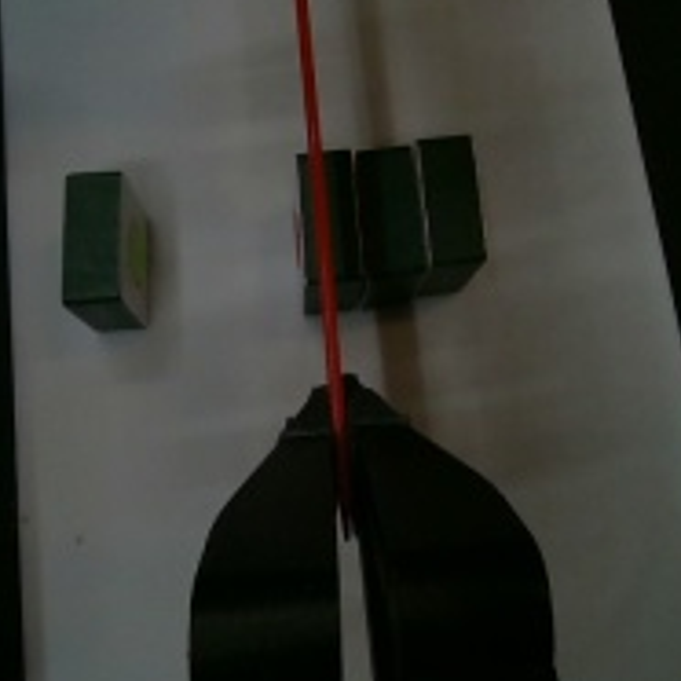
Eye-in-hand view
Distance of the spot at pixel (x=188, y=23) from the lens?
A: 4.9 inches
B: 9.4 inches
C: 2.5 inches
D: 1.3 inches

B

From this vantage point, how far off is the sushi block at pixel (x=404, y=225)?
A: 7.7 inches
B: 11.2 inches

A

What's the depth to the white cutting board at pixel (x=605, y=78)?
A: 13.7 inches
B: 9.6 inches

B

